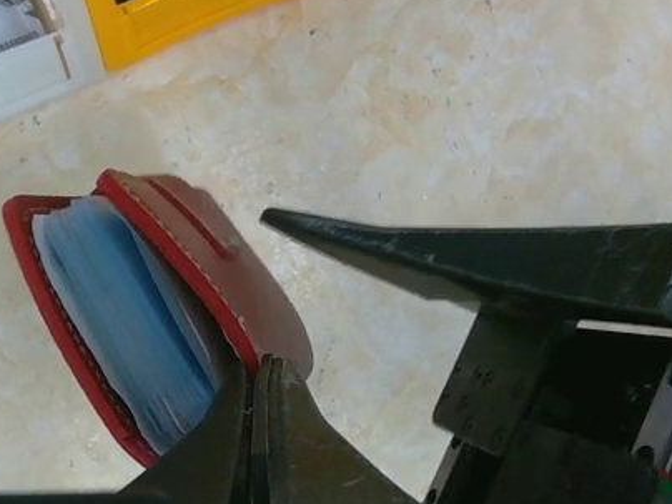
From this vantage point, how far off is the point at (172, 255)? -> 141 millimeters
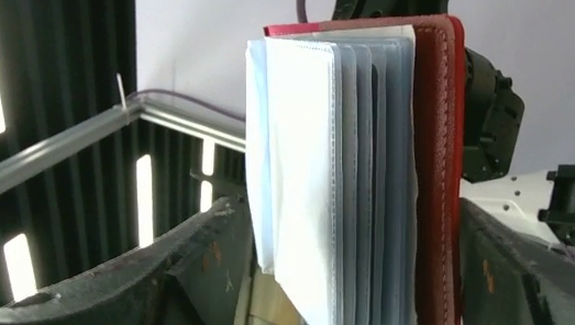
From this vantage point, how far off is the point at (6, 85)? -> 2102 millimeters
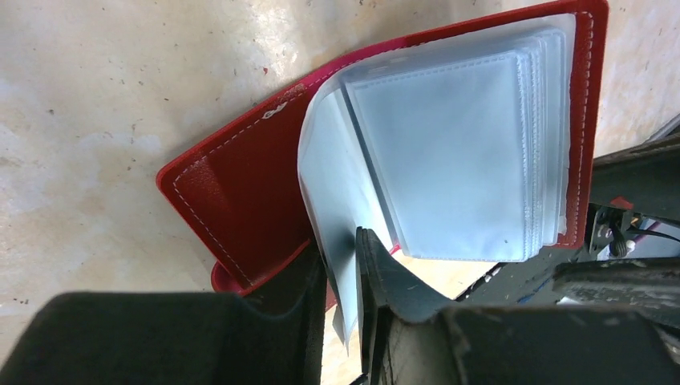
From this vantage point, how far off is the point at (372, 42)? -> 133 millimeters
